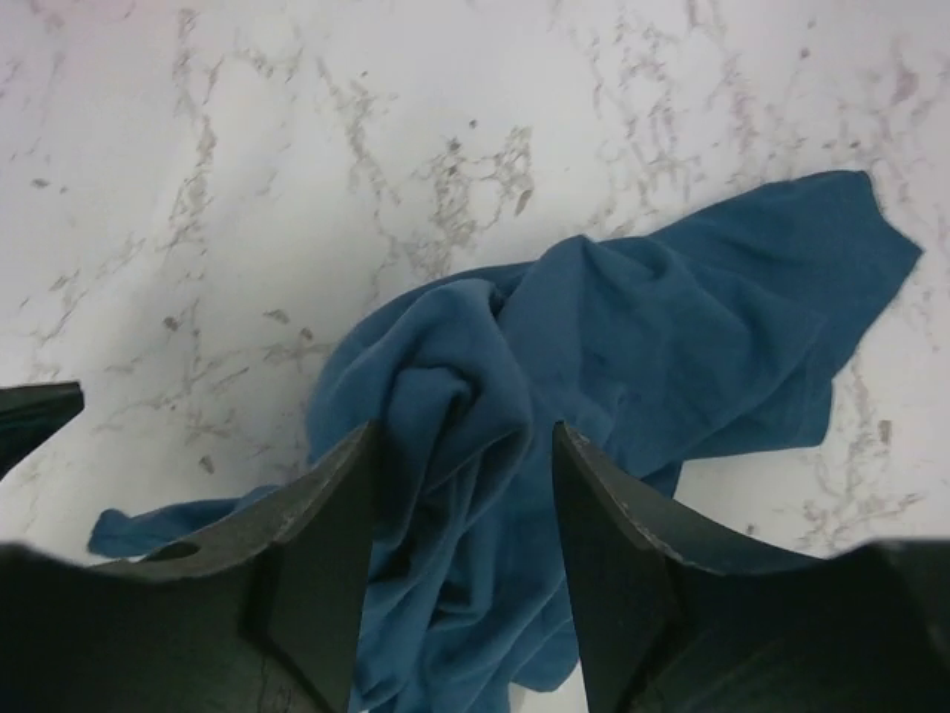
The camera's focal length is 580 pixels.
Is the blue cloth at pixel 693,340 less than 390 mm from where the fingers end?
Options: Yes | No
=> Yes
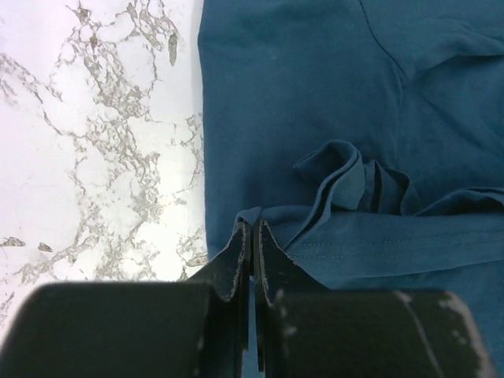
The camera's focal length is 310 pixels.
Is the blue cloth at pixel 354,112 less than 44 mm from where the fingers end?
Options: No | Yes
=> No
